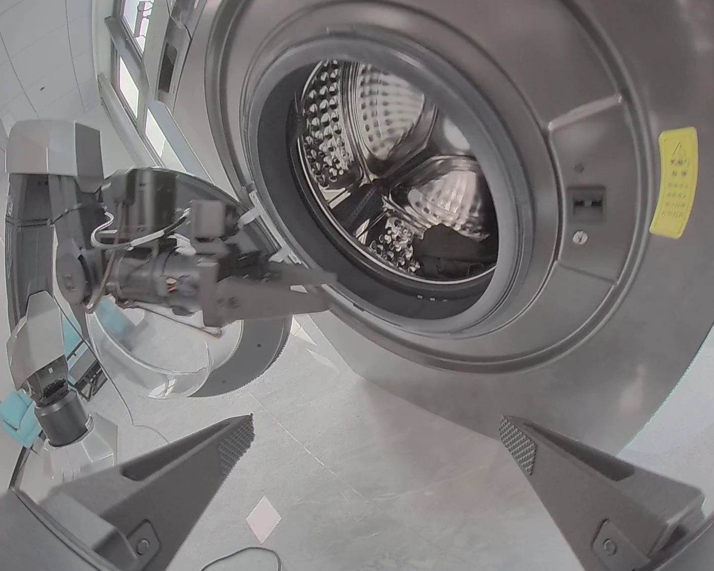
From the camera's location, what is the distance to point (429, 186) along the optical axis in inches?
20.23

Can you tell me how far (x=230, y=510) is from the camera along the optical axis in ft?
1.711

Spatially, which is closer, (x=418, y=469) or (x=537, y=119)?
(x=537, y=119)

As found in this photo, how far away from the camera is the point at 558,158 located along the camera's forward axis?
0.109 meters

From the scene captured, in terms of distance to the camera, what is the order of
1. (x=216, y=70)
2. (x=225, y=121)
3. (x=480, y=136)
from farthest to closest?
(x=225, y=121), (x=216, y=70), (x=480, y=136)

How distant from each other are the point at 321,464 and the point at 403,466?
20.2 cm

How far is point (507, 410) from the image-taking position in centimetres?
30.9

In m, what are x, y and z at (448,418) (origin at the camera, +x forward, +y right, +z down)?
(0.485, 0.184, 0.272)

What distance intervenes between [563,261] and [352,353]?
0.482 metres

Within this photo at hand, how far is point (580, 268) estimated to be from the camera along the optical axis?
0.136 meters

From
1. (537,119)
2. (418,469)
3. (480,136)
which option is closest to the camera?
(537,119)

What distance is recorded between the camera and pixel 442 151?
428 mm

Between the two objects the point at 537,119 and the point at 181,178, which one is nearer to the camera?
the point at 537,119

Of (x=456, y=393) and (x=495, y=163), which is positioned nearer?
(x=495, y=163)

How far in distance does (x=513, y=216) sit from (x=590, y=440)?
32.7 cm

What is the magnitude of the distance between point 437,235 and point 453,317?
0.171 metres

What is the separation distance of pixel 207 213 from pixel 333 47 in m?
0.156

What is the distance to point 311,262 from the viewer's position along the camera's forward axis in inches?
15.18

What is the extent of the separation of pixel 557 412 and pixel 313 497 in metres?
0.525

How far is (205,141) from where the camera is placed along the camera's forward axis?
1.081 ft

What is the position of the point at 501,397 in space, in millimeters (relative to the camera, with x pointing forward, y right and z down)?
(297, 186, 146)

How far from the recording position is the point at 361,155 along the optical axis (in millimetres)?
565

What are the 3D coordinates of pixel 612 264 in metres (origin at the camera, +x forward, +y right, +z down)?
(0.116, 0.152, -0.012)
